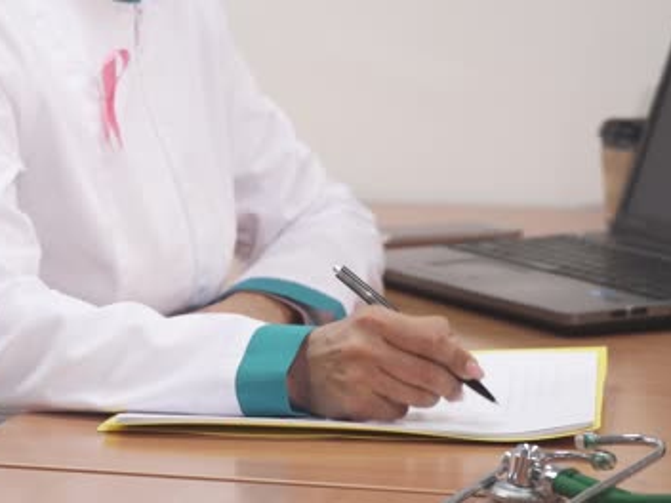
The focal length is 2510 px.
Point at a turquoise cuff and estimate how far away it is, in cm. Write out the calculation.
Location: (296, 296)
Opposite edges: (239, 282), (344, 311)
Size in pixels = √((344 − 239)² + (311 − 282)²) = 109 px
Actual size ≈ 8.0 cm
Depth = focal length × actual size ÷ size in pixels = 2510 × 8.0 ÷ 109 = 184.2 cm
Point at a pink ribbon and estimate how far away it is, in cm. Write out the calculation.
Location: (109, 94)
Opposite edges: (109, 143), (115, 50)
Size in pixels = √((115 − 109)² + (143 − 50)²) = 93 px
Actual size ≈ 6.5 cm
Depth = focal length × actual size ÷ size in pixels = 2510 × 6.5 ÷ 93 = 175.4 cm
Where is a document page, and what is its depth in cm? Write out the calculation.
Location: (511, 420)
Opposite edges: (100, 427), (603, 385)
Size in pixels = √((603 − 100)² + (427 − 385)²) = 505 px
Actual size ≈ 30.7 cm
Depth = focal length × actual size ÷ size in pixels = 2510 × 30.7 ÷ 505 = 152.6 cm
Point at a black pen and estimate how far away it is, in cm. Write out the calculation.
Location: (384, 301)
Opposite edges: (336, 265), (496, 402)
Size in pixels = √((496 − 336)² + (402 − 265)²) = 211 px
Actual size ≈ 13.3 cm
Depth = focal length × actual size ÷ size in pixels = 2510 × 13.3 ÷ 211 = 158.2 cm
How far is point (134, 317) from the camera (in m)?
1.551
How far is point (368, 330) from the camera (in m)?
1.509
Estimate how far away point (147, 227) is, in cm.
175.8
